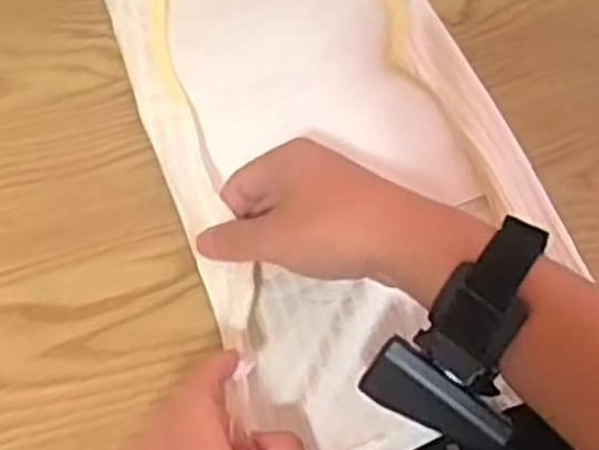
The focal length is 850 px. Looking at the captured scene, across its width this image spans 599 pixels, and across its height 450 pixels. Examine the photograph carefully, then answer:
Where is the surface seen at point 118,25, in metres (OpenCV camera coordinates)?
(-0.117, -0.131, 0.570)

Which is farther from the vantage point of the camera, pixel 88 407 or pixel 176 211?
pixel 176 211

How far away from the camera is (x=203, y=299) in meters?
0.47

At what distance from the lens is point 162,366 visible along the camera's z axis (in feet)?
1.50

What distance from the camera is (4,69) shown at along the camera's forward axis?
56.2 cm

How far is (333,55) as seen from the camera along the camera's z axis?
550mm

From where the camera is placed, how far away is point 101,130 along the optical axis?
0.53 metres

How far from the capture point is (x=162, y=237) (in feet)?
1.62

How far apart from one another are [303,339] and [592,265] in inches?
6.63

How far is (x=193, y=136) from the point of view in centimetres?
50.4

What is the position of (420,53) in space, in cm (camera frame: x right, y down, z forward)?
(8.0, -11.3, 54.6)

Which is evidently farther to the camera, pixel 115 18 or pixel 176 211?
pixel 115 18

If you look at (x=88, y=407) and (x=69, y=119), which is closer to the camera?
(x=88, y=407)

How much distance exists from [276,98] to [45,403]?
216 millimetres

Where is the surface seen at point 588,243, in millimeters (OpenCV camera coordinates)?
(169, 11, 482)

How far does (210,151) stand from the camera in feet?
1.71

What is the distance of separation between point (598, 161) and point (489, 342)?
20.7 centimetres

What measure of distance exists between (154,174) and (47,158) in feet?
0.21

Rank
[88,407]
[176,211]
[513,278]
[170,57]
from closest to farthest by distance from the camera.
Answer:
[513,278], [88,407], [176,211], [170,57]

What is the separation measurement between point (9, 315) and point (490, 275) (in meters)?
0.26

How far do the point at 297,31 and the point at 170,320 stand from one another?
211 mm

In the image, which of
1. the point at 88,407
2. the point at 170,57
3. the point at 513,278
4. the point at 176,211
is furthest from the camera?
the point at 170,57

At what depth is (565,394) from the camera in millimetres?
358
